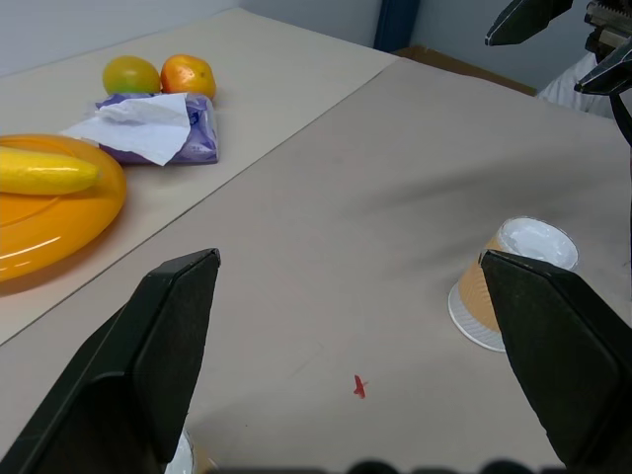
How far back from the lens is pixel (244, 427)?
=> 23.3 centimetres
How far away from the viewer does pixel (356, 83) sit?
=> 60.4 centimetres
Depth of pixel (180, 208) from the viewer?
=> 36.9 centimetres
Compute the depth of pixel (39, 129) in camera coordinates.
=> 44.2 centimetres
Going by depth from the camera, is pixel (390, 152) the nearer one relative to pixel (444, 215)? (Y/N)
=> N
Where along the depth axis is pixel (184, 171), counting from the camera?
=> 41.1 centimetres
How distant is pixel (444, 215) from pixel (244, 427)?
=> 27.6 centimetres
